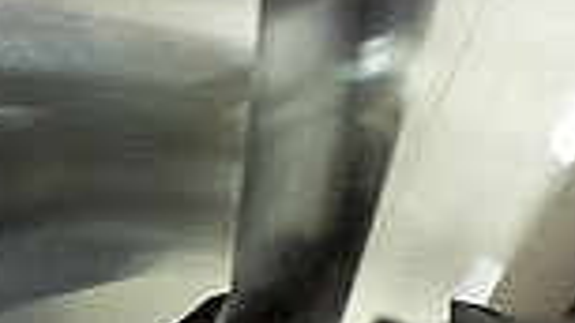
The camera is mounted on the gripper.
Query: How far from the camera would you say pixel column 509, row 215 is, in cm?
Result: 74.0cm
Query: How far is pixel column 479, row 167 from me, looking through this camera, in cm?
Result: 74.1cm
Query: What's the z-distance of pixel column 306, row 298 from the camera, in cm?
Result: 9.3cm
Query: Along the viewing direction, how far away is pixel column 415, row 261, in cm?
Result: 85.8cm
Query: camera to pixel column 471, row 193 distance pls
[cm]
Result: 76.1cm
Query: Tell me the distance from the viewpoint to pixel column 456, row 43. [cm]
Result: 69.4cm
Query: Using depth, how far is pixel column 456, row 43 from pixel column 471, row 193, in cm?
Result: 32.9cm
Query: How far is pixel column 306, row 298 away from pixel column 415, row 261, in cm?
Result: 85.6cm
